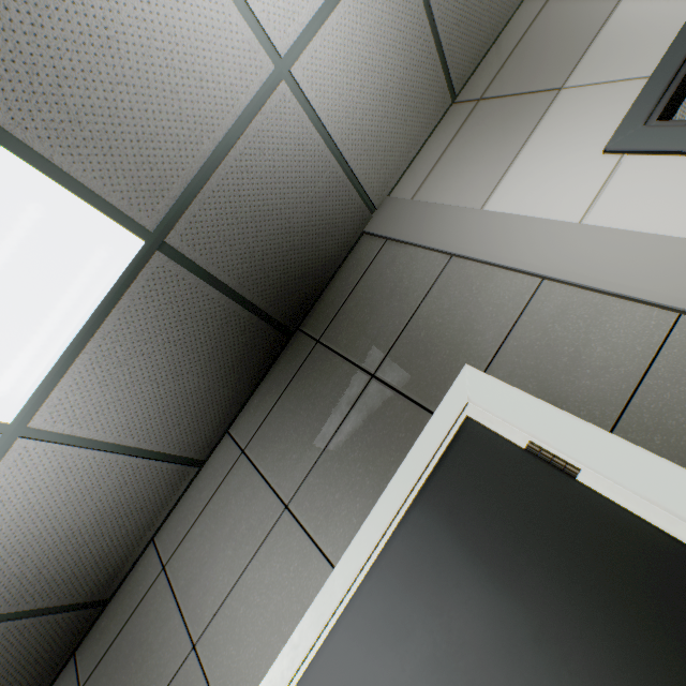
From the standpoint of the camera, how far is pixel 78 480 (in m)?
1.72

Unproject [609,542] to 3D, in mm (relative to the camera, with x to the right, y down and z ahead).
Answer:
(849, 637, 1094)

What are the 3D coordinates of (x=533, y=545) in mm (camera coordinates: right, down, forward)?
(660, 701, 1189)

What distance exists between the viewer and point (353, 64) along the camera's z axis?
1.82 metres

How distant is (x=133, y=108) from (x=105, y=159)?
0.22 meters

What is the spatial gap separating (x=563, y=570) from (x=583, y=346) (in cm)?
81

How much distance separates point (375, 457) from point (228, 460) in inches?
39.8

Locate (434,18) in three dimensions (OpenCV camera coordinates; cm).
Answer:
(55, -193, 204)

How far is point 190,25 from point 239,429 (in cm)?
198

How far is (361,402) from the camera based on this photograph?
5.92ft

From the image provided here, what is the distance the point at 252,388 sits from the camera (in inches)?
87.5

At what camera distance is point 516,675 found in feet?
3.54

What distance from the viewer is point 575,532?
1146 millimetres

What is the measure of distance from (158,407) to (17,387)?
58cm

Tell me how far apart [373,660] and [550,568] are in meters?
0.74

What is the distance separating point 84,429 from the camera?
1644mm

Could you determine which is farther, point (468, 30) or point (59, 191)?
point (468, 30)

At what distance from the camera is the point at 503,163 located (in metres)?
1.97

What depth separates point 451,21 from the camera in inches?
84.0

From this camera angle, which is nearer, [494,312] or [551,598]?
[551,598]

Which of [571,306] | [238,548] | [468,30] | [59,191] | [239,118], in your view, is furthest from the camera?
[468,30]

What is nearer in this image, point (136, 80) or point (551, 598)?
point (551, 598)

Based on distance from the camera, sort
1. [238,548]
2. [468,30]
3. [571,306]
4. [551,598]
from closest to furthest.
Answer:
[551,598]
[571,306]
[238,548]
[468,30]
